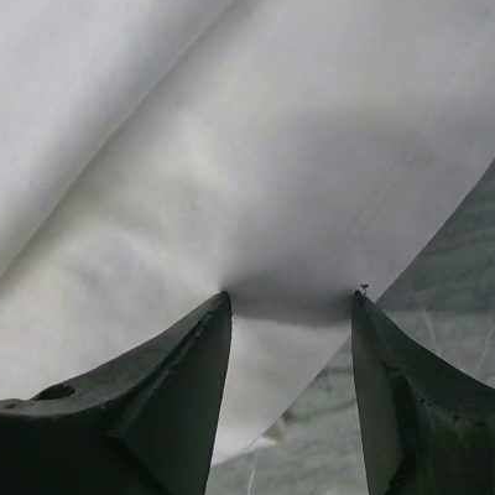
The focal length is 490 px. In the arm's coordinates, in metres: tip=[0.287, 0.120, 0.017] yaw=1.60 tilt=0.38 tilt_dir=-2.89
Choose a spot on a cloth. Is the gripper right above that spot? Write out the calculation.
Cloth: at (144, 133)
Going straight down, the gripper lands at: (291, 302)
Error right in the image ≈ -0.037 m
Error up in the image ≈ 0.053 m
Image right, in the arm's axes = (cos(yaw), sin(yaw)) = (cos(1.60), sin(1.60)) = (-0.029, 1.000)
Image up, in the arm's axes = (-sin(yaw), cos(yaw)) = (-1.000, -0.029)
Move = error right × image right + error up × image up = -0.037 × (-0.029, 1.000) + 0.053 × (-1.000, -0.029) = (-0.052, -0.039) m
Goal = tip + move = (0.287, 0.120) + (-0.052, -0.039) = (0.235, 0.081) m
Length of the move = √((-0.052)² + (-0.039)²) = 0.065 m
Lined up (within 0.02 m)? 0.065 ≥ 0.02, so no
